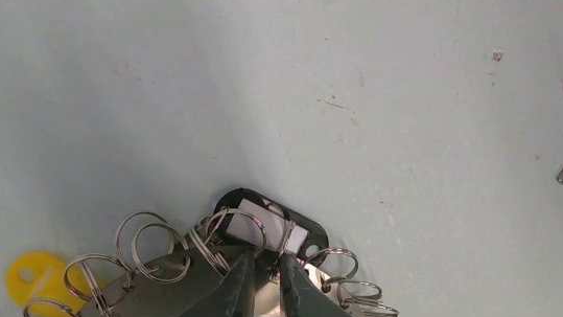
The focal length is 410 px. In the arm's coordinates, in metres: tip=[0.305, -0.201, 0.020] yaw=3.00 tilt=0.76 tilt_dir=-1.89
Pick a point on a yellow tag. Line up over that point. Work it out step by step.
Yellow tag: pixel (34, 274)
Where the gripper would land: (263, 261)
Offset right in the picture ≈ -0.082 m
Offset up in the picture ≈ -0.002 m
Picture right, in the arm's axes = (cos(yaw), sin(yaw)) = (cos(3.00), sin(3.00)) = (-0.990, 0.141)
Picture up, in the arm's axes = (-sin(yaw), cos(yaw)) = (-0.141, -0.990)
Move = offset right × picture right + offset up × picture up = -0.082 × (-0.990, 0.141) + (-0.002) × (-0.141, -0.990) = (0.081, -0.010) m
Goal = tip + move = (0.305, -0.201) + (0.081, -0.010) = (0.386, -0.211) m
Distance to move = √(0.081² + (-0.010)²) = 0.082 m
Lined up already (within 0.02 m)? 0.082 ≥ 0.02, so no
